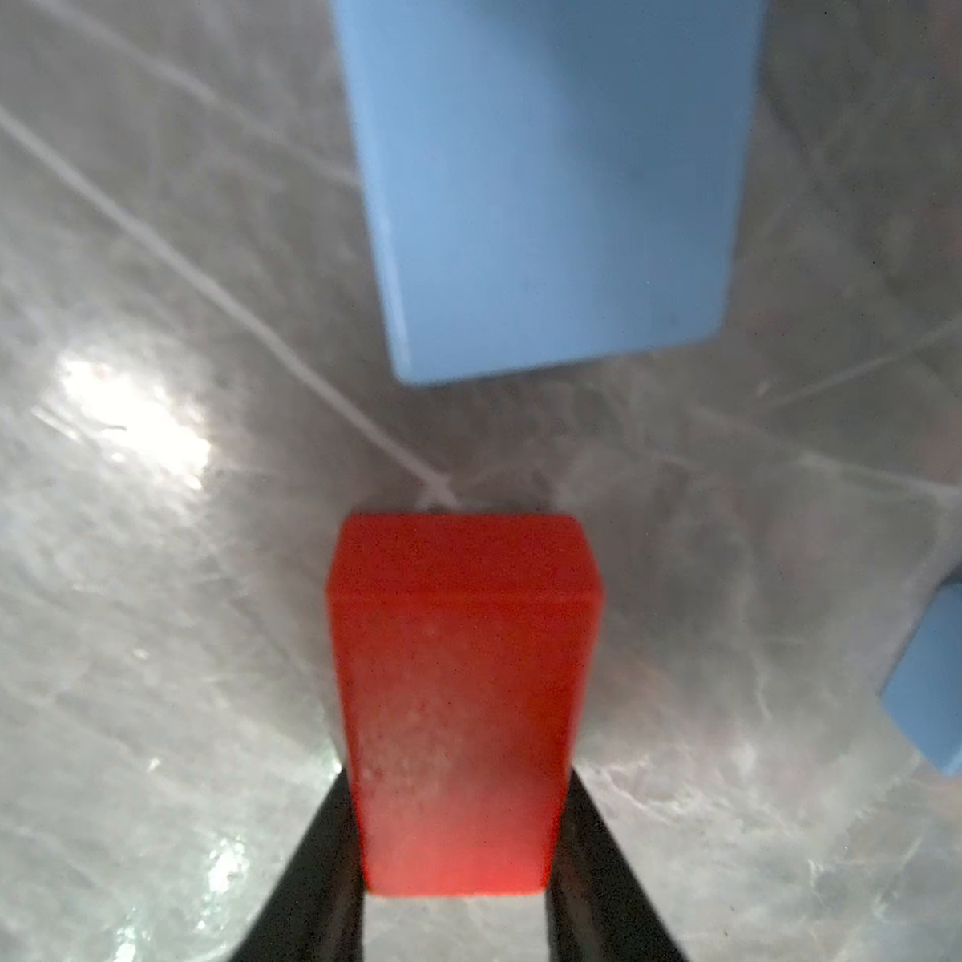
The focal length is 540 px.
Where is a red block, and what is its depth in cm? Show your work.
Location: (470, 806)
Opposite edges: (341, 705), (580, 705)
Apparent span = 580 - 341 = 239 px
Actual span ≈ 2.9 cm
Depth = focal length * actual span / apparent span = 540 * 2.9 / 239 = 6.6 cm
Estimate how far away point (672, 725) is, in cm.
10.0
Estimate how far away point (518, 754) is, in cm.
6.9
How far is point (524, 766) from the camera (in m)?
0.070
